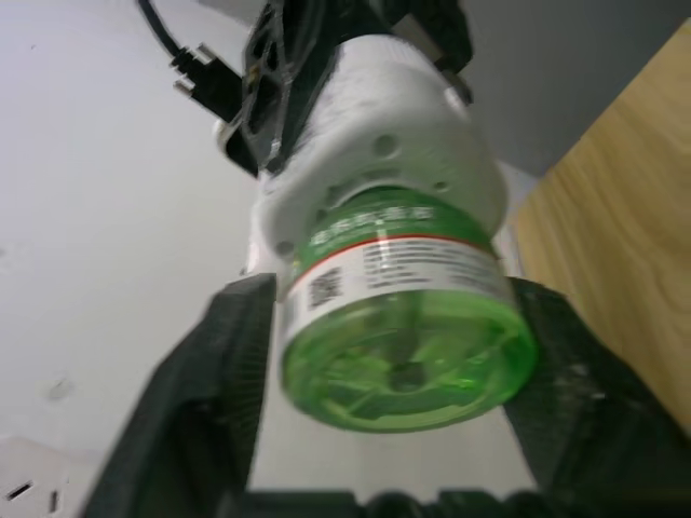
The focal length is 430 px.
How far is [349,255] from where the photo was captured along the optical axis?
0.08 metres

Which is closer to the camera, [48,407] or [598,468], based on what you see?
[598,468]

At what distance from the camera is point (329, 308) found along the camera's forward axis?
0.232ft

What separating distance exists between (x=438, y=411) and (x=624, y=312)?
31.0 centimetres

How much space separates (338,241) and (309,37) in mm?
63

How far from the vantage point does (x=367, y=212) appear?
8.4 cm

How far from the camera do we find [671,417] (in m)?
0.06

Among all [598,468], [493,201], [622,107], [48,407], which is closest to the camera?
[598,468]

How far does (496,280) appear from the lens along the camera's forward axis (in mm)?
76

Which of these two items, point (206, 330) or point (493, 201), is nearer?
point (206, 330)

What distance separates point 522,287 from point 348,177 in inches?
1.69

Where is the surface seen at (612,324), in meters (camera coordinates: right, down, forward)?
(0.216, 0.052, 0.333)

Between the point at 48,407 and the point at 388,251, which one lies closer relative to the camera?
the point at 388,251

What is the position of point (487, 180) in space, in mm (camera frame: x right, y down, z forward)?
(35, -19, 102)

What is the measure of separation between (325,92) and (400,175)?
2.9cm

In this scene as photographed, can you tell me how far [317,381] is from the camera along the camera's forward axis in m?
0.08

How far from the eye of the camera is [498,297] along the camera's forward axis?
72 mm

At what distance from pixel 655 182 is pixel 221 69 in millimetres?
355

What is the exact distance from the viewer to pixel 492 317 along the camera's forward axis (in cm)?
7.1

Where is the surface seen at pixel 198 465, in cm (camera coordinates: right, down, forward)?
(-2.3, 3.4, 6.9)

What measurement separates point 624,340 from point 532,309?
0.30 meters

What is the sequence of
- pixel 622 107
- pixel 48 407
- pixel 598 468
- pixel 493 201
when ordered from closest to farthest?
pixel 598 468 < pixel 493 201 < pixel 48 407 < pixel 622 107

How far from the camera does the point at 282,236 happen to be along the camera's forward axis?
0.342 feet
